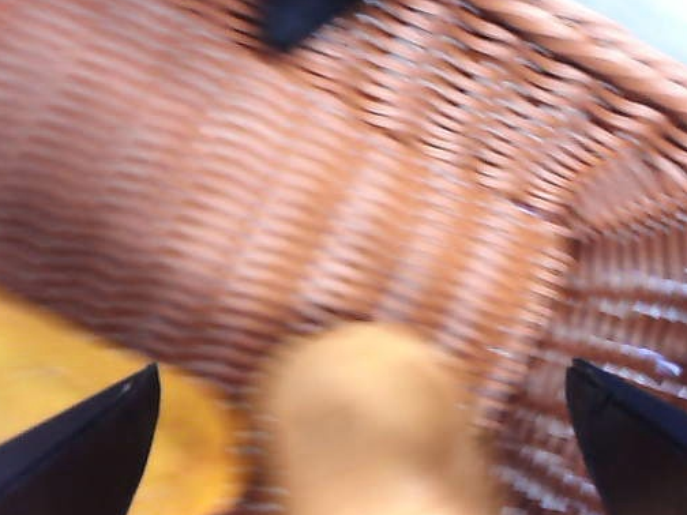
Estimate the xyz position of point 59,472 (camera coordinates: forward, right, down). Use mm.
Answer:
(93, -42, 32)

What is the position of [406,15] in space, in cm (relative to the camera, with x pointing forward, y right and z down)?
(18.9, 1.9, -7.4)

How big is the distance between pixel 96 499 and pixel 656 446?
0.297 feet

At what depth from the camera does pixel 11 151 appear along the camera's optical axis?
0.206 metres

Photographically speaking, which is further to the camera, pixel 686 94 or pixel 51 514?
pixel 686 94

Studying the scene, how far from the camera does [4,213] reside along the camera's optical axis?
20.4 cm

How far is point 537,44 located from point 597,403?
114mm

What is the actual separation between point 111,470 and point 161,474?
8.6 cm

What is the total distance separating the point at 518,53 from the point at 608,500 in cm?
13.1

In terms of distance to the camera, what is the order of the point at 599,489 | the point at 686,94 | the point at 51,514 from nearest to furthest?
the point at 51,514
the point at 599,489
the point at 686,94

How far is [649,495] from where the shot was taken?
0.099 m

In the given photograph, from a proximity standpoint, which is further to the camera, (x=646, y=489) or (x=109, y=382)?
(x=109, y=382)

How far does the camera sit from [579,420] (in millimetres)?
121

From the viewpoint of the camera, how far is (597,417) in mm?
114

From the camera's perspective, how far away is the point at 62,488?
0.309 ft

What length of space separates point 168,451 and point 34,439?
96 millimetres

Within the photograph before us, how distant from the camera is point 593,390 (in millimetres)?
115

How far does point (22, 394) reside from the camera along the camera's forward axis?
17.6cm

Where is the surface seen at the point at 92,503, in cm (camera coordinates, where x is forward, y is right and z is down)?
(10.2, -4.1, 4.0)

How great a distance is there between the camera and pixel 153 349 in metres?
0.206

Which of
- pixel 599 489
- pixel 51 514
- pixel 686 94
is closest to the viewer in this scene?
pixel 51 514

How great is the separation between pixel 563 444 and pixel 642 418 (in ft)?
0.362
